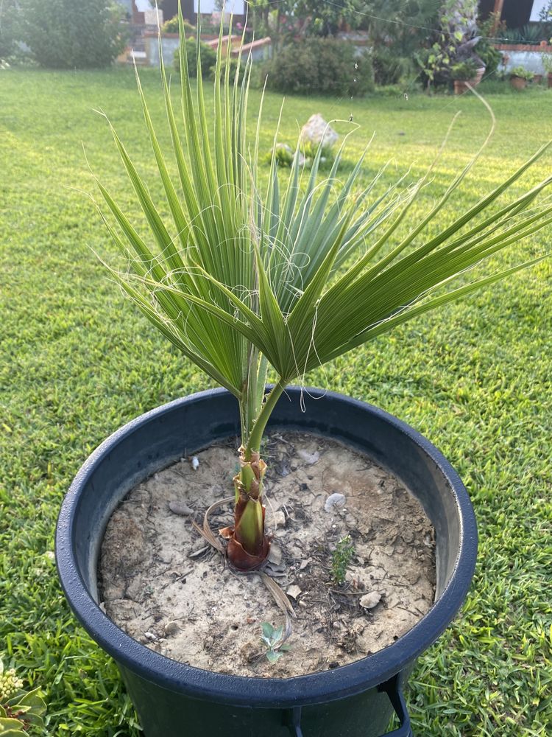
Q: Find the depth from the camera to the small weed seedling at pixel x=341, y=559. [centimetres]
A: 105.1 centimetres
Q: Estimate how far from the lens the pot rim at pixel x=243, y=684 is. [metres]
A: 0.781 metres
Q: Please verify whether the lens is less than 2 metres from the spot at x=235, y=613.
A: Yes
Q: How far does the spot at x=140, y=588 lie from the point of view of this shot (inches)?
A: 41.3 inches
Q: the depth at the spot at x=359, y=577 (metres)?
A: 1.077 metres
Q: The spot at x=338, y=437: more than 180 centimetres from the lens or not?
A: No
